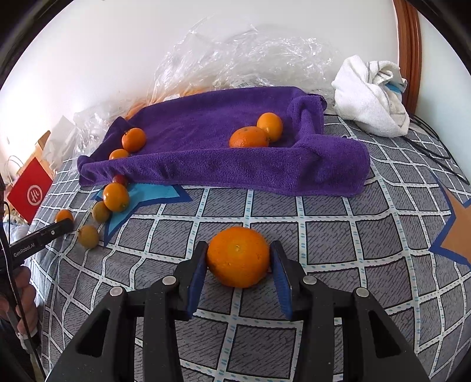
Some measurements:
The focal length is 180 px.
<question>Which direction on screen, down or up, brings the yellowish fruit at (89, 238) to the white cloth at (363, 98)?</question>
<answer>Up.</answer>
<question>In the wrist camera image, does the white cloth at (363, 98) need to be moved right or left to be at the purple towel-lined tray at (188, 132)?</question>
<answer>Left.</answer>
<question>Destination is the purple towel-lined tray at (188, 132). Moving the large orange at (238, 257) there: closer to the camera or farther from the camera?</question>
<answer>Farther.</answer>
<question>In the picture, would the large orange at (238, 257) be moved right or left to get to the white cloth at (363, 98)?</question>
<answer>Right.</answer>
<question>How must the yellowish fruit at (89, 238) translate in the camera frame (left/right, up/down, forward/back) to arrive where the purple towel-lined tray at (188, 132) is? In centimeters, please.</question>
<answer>Right: 7.9 cm, up: 14.4 cm and forward: 12.0 cm.</answer>
